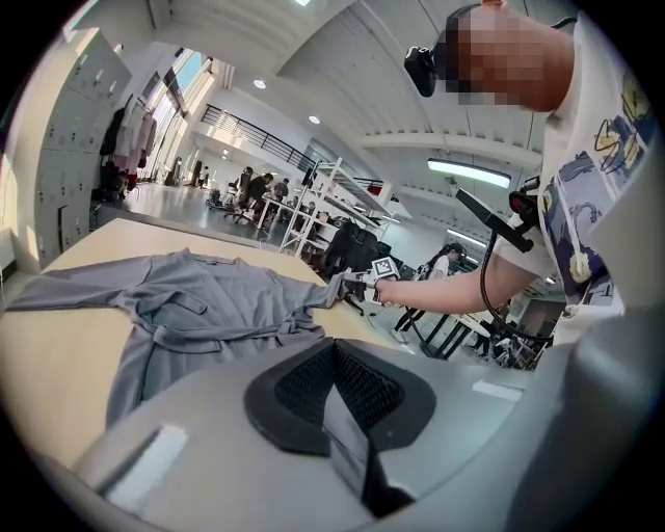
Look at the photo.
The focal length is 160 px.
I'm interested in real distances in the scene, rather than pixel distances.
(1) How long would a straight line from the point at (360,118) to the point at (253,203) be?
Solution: 261 cm
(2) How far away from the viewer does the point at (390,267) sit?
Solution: 51 cm
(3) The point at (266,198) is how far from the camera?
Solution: 318 cm
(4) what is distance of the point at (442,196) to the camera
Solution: 306 cm
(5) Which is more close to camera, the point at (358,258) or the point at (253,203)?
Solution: The point at (358,258)
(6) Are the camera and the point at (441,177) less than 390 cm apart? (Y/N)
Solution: Y
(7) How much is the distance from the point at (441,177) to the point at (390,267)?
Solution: 333 cm
